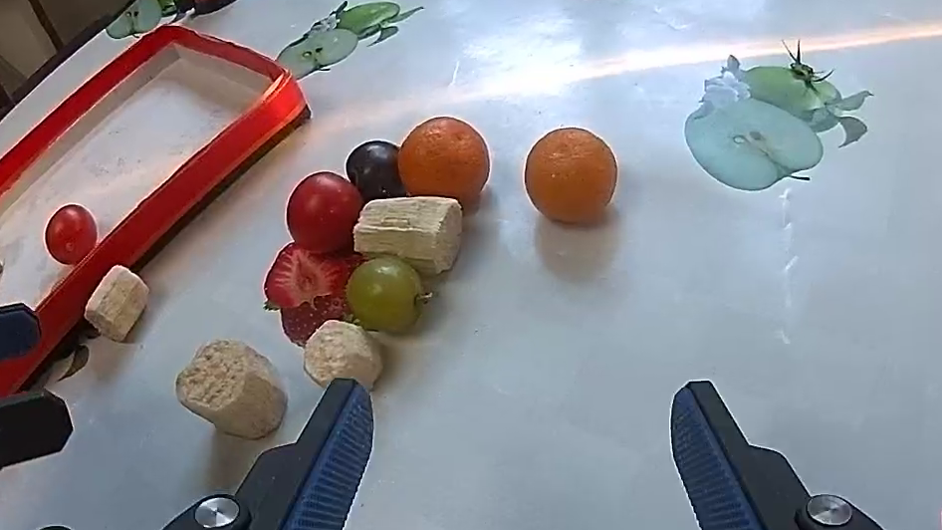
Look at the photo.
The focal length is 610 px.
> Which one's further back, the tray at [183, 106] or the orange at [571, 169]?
tray
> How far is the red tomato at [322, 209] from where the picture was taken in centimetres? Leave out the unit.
23.1
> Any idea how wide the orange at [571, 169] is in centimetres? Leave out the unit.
3.4
